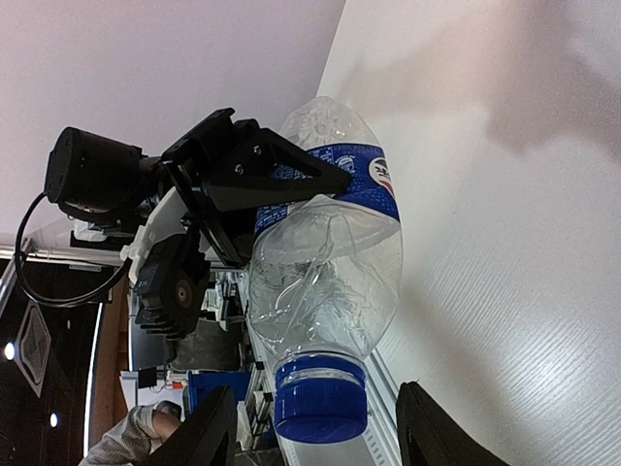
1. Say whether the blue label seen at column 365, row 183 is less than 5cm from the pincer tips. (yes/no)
No
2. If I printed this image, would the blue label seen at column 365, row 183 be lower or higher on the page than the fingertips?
Higher
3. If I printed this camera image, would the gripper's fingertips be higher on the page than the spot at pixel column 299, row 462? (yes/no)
Yes
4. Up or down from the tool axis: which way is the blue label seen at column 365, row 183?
Up
